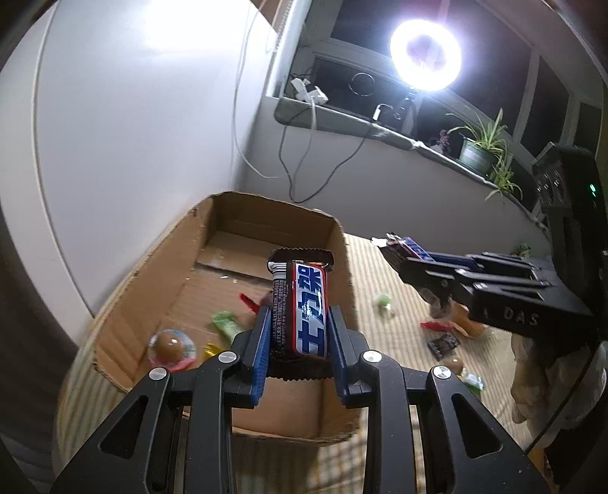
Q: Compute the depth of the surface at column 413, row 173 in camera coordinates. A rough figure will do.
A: 63 centimetres
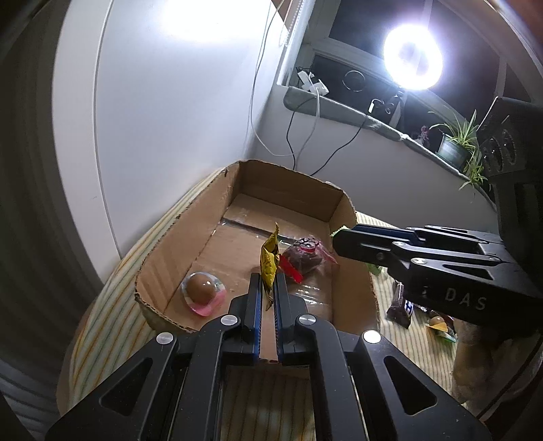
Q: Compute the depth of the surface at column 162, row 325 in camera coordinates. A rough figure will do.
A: 10 centimetres
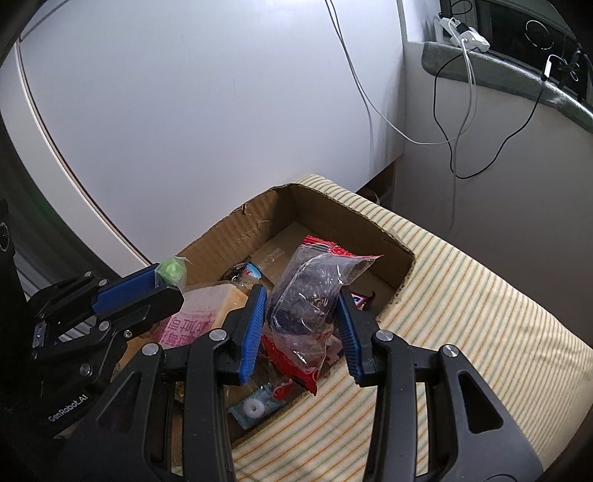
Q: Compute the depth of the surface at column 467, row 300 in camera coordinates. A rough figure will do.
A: 17 centimetres
